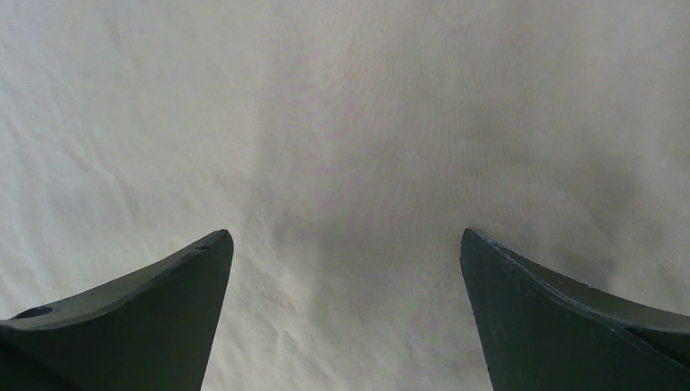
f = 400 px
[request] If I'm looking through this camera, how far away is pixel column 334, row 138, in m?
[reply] 0.171 metres
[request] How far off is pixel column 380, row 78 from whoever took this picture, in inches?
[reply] 6.5 inches
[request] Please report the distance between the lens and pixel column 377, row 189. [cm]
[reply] 16.5 centimetres
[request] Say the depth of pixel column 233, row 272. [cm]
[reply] 18.8 centimetres
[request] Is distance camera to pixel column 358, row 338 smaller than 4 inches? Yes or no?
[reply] no
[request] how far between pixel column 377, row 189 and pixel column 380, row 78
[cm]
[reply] 4.6 centimetres
